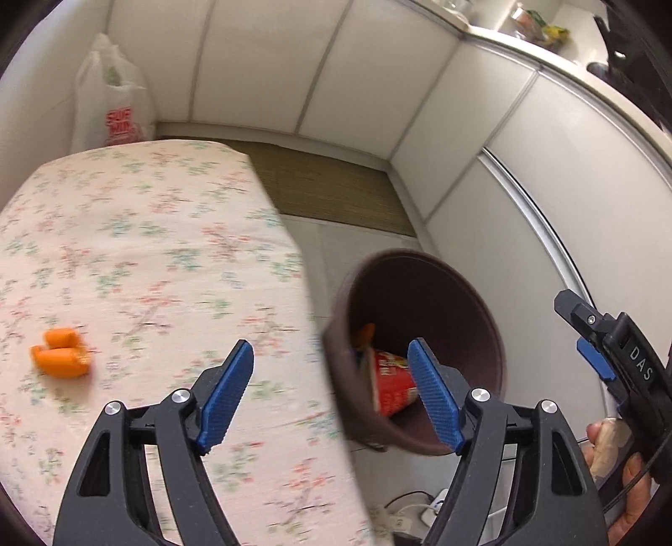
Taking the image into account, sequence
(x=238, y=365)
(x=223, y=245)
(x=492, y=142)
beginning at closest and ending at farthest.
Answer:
(x=238, y=365) < (x=223, y=245) < (x=492, y=142)

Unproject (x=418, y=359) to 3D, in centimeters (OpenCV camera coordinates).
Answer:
(3.8, 3.5, 10.3)

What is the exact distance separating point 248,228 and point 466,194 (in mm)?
585

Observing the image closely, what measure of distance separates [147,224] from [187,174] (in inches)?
4.35

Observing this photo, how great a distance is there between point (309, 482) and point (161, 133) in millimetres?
1079

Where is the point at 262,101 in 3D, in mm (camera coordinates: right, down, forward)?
(-232, -597, 708)

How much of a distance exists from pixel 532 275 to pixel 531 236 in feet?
0.275

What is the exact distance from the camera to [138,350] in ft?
0.582

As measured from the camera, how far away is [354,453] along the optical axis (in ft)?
1.359

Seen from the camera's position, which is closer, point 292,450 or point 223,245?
point 292,450

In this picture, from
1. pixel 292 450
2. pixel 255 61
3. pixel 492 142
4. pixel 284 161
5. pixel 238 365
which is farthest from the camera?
pixel 284 161

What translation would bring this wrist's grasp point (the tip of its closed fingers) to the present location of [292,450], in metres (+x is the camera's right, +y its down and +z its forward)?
(-0.033, 0.112, 0.052)

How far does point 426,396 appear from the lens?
0.092 metres

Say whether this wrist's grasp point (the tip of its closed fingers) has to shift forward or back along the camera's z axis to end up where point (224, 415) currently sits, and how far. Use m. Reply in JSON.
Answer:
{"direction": "back", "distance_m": 0.054}

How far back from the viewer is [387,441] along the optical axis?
200 mm

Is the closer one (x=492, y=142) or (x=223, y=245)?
(x=223, y=245)

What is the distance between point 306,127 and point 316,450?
3.121 ft

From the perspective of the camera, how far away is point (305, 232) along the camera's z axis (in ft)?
2.291

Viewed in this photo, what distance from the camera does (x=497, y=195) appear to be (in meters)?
0.513

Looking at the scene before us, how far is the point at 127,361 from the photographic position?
167 mm

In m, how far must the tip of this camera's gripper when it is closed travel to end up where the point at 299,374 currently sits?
0.114

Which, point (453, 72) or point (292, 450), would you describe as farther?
point (453, 72)

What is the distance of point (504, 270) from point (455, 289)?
25.4 cm

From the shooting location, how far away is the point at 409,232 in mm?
876

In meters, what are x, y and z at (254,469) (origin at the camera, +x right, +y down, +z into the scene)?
(-0.063, 0.157, 0.162)

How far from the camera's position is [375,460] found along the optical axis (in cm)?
41.5

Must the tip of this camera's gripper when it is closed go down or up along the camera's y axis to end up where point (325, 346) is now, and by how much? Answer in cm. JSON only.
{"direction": "down", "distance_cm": 3.5}
